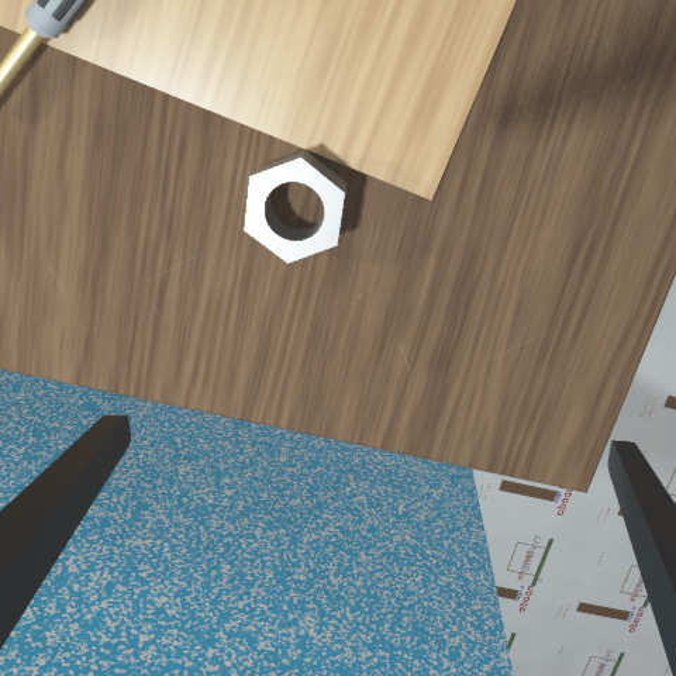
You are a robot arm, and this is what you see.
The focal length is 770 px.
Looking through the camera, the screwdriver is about 0.291 metres away.
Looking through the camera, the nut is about 0.326 metres away.
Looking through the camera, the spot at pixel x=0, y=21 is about 0.302 metres away.
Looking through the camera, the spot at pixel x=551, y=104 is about 0.325 metres away.
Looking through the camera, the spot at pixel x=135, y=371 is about 0.363 metres away.
